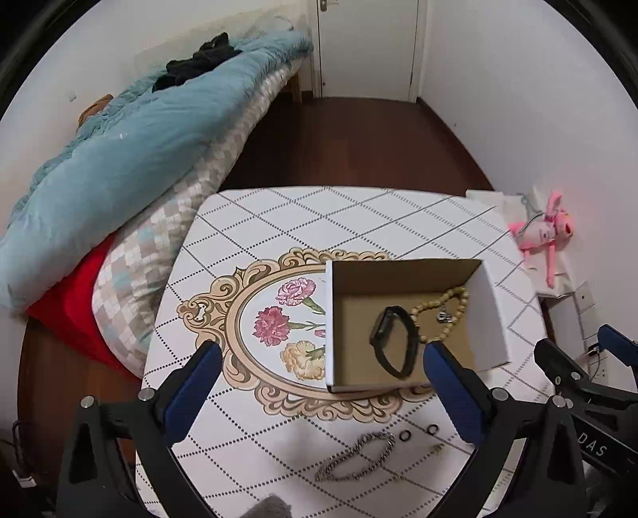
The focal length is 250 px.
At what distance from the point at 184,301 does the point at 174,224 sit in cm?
17.0

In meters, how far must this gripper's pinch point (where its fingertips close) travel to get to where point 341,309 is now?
0.154

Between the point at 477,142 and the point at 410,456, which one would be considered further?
the point at 477,142

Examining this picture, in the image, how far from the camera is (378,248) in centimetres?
33.0

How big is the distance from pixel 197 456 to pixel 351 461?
0.559ft

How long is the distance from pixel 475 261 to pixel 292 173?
1070mm

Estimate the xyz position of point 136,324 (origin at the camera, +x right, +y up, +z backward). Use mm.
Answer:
(-279, -80, -285)

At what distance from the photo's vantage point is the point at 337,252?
12.92 inches

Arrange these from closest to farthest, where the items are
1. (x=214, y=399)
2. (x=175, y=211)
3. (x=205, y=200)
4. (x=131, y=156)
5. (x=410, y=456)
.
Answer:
(x=410, y=456) → (x=214, y=399) → (x=131, y=156) → (x=175, y=211) → (x=205, y=200)

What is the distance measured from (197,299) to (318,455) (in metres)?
0.241

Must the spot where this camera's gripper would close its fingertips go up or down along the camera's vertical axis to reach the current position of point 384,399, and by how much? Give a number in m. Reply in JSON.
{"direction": "down", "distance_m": 0.101}

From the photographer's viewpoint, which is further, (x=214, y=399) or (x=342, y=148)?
(x=342, y=148)

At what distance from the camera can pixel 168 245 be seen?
1.196ft

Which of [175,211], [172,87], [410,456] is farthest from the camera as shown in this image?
[172,87]

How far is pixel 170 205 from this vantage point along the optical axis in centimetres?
38.3

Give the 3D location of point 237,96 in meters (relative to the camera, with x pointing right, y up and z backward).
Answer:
(-0.230, 0.481, -0.520)

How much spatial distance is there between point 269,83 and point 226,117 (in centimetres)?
58.1

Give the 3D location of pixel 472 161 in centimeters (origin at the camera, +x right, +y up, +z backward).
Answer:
(87.2, 63.0, -110.9)

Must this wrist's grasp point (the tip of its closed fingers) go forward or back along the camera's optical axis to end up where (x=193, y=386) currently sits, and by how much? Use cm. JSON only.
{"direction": "back", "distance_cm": 5.5}

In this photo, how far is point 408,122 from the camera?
1.489 m

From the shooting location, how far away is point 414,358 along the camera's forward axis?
0.241 metres

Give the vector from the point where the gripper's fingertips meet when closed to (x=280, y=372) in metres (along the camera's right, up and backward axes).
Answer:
(-0.044, -0.076, -0.116)

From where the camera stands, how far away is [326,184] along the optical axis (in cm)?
108.5

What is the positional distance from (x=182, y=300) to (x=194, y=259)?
68 mm

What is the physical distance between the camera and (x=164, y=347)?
259 millimetres

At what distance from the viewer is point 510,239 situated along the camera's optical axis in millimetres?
333

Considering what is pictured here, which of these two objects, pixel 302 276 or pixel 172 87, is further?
pixel 172 87
